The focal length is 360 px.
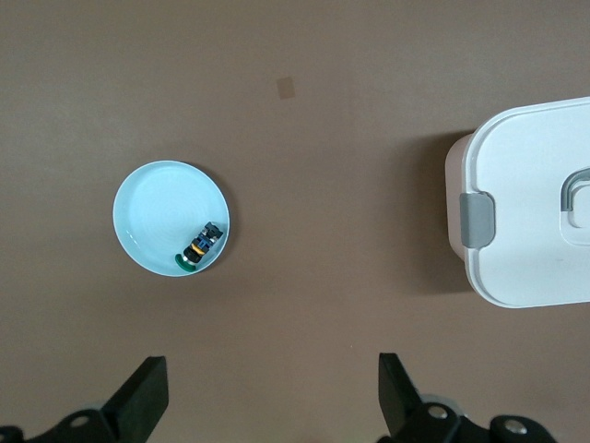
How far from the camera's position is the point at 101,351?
2.055 ft

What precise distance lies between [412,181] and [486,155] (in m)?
0.157

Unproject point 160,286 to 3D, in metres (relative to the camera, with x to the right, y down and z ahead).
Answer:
(-0.230, 0.103, 0.598)

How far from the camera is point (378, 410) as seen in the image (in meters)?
0.631

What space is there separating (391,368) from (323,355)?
20.13 inches

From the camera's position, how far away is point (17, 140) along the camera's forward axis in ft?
1.832

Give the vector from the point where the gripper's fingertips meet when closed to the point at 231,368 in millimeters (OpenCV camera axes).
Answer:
(-105, 189, 460)

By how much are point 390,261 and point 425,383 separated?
0.232 m

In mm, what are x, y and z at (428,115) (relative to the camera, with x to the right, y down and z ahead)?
(194, -163, 530)

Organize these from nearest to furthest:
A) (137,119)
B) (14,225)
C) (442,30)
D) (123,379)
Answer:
(442,30)
(137,119)
(14,225)
(123,379)

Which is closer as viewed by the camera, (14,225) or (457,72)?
(457,72)

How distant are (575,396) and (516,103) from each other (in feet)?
1.661

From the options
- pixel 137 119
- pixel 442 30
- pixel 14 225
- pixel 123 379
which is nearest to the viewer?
pixel 442 30

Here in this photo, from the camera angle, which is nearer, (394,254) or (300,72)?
(300,72)

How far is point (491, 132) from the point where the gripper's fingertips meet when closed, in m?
0.359

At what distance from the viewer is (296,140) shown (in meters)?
0.543

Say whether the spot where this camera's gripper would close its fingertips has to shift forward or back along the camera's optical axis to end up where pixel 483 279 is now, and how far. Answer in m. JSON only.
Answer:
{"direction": "forward", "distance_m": 0.260}

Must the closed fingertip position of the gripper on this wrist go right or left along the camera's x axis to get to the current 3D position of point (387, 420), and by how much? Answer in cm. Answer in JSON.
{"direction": "right", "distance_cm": 4.4}

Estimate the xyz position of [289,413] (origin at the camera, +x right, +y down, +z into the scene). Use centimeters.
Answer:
(-1.4, 33.7, 63.8)

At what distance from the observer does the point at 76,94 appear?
1.775 ft

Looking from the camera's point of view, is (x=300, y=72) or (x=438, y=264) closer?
(x=300, y=72)

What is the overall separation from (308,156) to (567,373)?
0.572 m

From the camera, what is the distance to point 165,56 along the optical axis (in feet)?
1.725

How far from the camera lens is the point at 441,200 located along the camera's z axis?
21.81 inches

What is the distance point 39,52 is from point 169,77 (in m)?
0.199

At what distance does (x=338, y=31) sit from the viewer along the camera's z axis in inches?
20.12

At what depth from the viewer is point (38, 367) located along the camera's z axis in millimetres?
637
